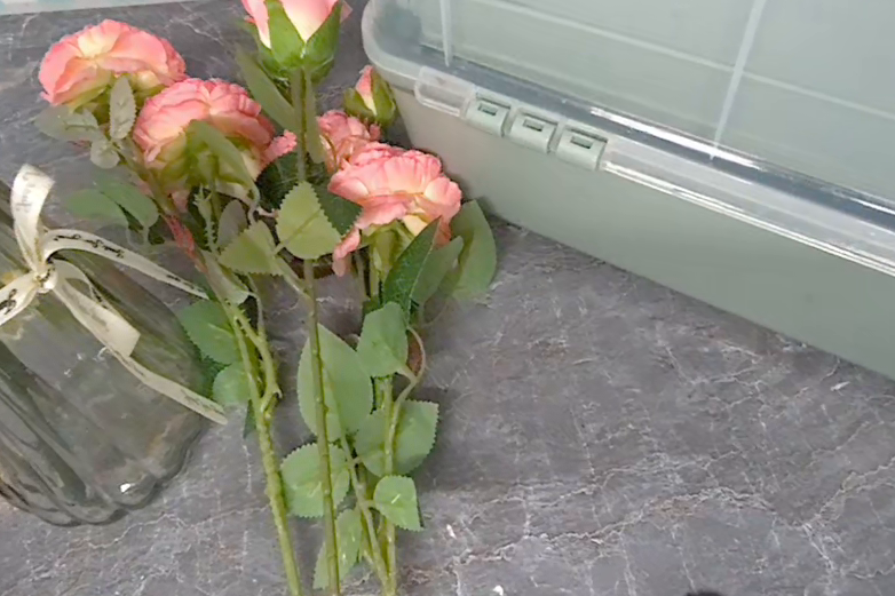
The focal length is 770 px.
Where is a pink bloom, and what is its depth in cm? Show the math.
Position in the image: (112, 50)
Opposite edges: (40, 69), (176, 50)
Span in the image = √((176 - 40)² + (69 - 50)²) = 137 px
True span ≈ 7.2 cm
Depth = focal length · true span / span in the image = 770 · 7.2 / 137 = 40.5 cm
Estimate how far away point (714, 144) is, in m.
0.284
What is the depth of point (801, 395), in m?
0.349
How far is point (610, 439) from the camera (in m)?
0.350
